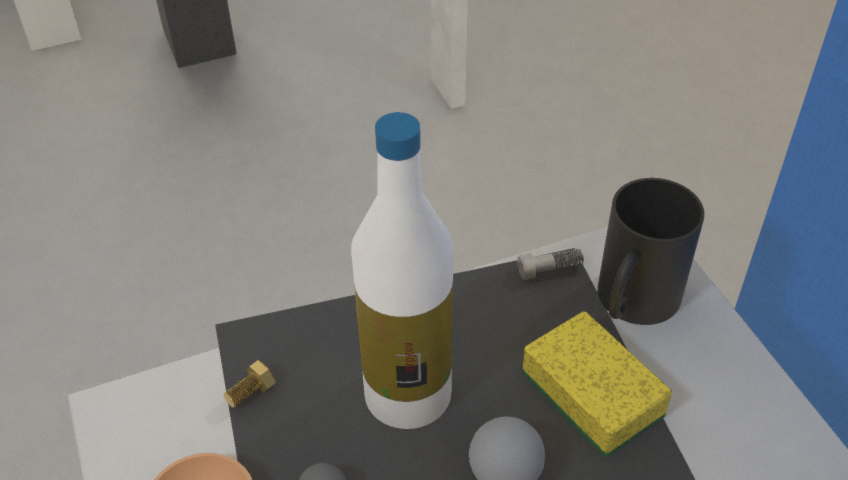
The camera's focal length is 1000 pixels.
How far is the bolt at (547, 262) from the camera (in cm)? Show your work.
Physical span: about 6.6 cm
Opposite edges: (518, 268), (582, 255)
Span in pixels = sqrt((582 - 518)^2 + (268 - 255)^2) = 65 px
Depth = focal length * physical span / span in pixels = 1000 * 6.6 / 65 = 101.5 cm
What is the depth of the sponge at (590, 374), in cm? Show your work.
Physical span: about 11.6 cm
Opposite edges: (548, 332), (644, 430)
Span in pixels = sqrt((644 - 548)^2 + (430 - 332)^2) = 137 px
Depth = focal length * physical span / span in pixels = 1000 * 11.6 / 137 = 84.7 cm
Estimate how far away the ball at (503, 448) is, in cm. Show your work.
Physical span: about 5.7 cm
Opposite edges: (470, 448), (543, 448)
Span in pixels = 543 - 470 = 73 px
Depth = focal length * physical span / span in pixels = 1000 * 5.7 / 73 = 78.1 cm
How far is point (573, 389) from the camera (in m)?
0.829
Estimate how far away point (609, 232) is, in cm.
88.6
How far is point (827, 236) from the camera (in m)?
1.041
